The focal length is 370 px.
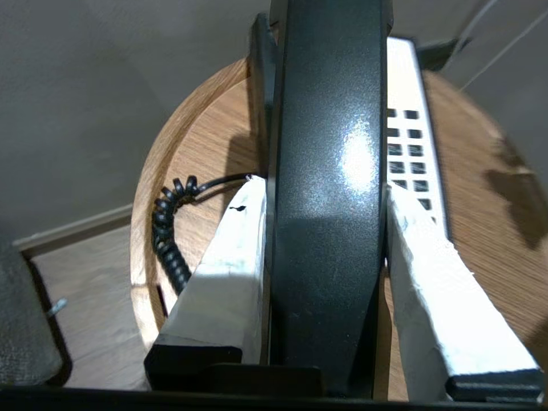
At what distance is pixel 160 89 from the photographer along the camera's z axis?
0.484 m

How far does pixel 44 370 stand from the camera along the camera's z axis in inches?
21.11

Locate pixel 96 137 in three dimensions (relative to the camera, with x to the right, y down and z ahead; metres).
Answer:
(-0.241, -0.093, 0.522)

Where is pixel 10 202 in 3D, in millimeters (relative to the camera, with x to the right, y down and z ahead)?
(-393, -4, 574)

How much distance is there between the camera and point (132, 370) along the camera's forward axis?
2.548ft

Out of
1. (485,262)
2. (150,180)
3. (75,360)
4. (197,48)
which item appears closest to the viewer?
(150,180)

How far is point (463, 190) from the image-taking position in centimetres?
36.8

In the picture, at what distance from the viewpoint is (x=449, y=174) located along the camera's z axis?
370 millimetres

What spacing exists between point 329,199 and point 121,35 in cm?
37.3

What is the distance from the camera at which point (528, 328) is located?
0.319 metres

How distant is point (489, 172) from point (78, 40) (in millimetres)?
433

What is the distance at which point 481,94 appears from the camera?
991mm

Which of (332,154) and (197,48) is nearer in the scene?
(332,154)

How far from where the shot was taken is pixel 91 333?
77.8 centimetres

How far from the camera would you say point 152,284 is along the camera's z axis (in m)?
0.259

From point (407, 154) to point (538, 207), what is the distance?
0.190 meters

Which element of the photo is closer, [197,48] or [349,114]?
[349,114]

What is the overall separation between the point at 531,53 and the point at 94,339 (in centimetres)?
116.1

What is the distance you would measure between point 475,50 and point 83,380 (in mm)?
1089

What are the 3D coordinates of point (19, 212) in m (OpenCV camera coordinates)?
(-0.405, 0.012, 0.610)

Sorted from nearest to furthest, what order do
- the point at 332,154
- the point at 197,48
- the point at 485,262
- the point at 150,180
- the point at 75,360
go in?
the point at 332,154
the point at 150,180
the point at 485,262
the point at 197,48
the point at 75,360

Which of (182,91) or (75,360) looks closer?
(182,91)

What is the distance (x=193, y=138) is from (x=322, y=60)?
22.2cm
